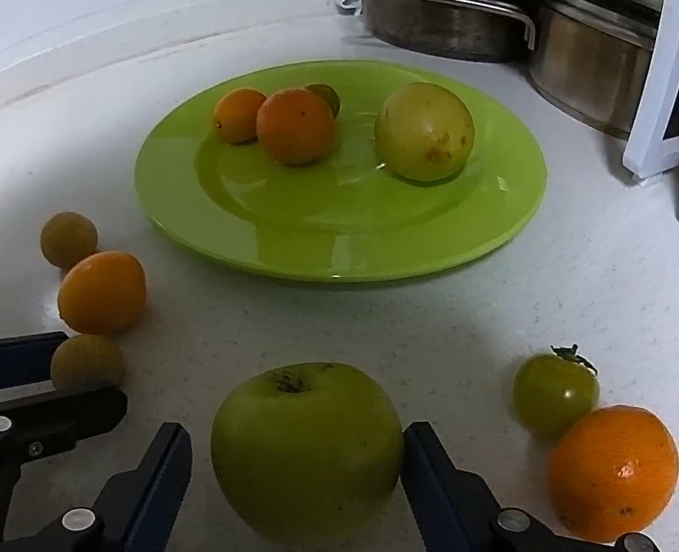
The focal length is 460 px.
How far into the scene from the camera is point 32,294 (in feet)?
0.610

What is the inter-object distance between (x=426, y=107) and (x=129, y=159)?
0.612 ft

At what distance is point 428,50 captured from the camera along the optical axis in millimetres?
383

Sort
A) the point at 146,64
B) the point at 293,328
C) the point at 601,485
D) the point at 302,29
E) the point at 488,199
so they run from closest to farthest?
1. the point at 601,485
2. the point at 293,328
3. the point at 488,199
4. the point at 146,64
5. the point at 302,29

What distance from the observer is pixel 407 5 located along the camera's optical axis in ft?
1.163

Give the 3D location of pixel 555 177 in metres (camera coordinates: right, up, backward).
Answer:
(0.130, 0.060, -0.247)

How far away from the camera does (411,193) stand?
0.727 feet

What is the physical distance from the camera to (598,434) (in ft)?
0.340

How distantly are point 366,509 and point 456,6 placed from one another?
38.4 centimetres

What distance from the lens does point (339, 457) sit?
0.092m

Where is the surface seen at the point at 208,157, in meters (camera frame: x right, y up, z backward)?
(-0.073, 0.068, -0.244)

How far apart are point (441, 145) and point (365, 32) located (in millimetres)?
309

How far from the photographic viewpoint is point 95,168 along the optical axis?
0.861 ft

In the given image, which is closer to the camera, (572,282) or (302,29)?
(572,282)

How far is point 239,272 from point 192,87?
23.1 cm

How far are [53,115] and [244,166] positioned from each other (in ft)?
0.791

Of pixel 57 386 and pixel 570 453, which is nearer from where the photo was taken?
pixel 570 453

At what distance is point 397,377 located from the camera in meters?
0.158

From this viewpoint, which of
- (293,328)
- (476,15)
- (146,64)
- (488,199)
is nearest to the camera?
(293,328)

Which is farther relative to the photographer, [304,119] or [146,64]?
[146,64]

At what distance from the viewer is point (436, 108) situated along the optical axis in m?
0.201

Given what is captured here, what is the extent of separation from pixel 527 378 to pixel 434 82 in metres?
0.227

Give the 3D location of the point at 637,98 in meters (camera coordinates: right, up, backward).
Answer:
(0.221, 0.132, -0.264)
